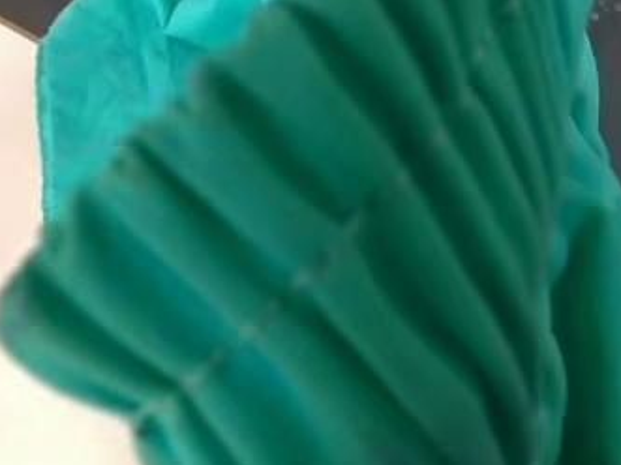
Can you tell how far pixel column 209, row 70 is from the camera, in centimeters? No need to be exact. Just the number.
6

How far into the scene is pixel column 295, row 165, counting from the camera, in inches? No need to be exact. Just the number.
2

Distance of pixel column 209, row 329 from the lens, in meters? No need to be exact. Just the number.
0.06

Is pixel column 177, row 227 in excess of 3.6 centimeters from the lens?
Yes

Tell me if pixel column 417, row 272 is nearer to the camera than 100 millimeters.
Yes

